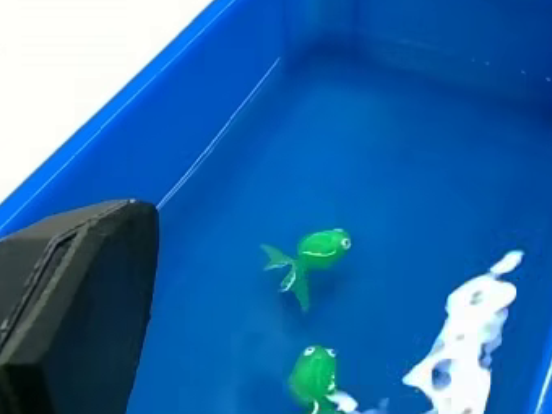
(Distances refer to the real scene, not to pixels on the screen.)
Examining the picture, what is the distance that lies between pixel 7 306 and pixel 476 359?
200 millimetres

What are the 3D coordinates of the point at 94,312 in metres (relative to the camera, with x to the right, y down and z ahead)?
(-0.020, 0.012, 0.070)

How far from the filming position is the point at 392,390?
226 millimetres

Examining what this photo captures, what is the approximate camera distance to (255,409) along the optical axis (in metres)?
0.23

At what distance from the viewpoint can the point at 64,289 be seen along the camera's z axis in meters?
0.07

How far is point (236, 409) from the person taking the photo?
230mm

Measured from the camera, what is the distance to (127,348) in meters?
0.08

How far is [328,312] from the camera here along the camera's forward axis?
0.25 metres

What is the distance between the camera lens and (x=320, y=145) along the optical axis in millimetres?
323

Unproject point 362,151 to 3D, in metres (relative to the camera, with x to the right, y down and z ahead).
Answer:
(0.043, -0.027, 0.317)

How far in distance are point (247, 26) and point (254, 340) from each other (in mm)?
158

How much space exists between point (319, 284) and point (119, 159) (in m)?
0.10

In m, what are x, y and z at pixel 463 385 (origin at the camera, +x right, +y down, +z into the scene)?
(0.068, 0.065, 0.223)

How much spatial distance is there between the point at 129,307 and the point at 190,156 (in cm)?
23.2

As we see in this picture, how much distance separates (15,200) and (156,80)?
0.08m

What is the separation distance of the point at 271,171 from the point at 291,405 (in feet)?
0.40

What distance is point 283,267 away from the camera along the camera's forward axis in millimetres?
270

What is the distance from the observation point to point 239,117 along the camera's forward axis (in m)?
0.34
